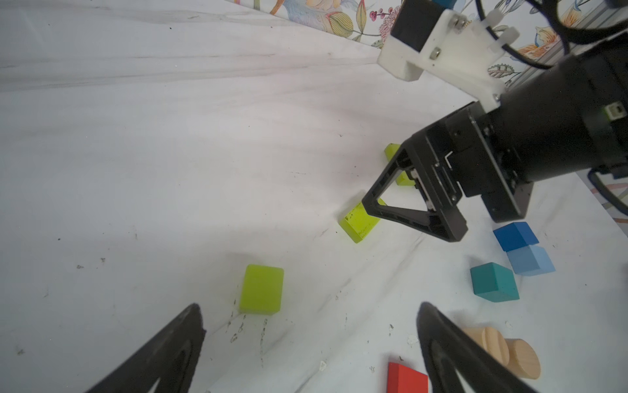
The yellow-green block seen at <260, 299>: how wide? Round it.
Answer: 3 centimeters
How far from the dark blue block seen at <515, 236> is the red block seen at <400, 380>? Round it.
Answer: 26 centimeters
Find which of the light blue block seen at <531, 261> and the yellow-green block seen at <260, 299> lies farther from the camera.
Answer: The light blue block
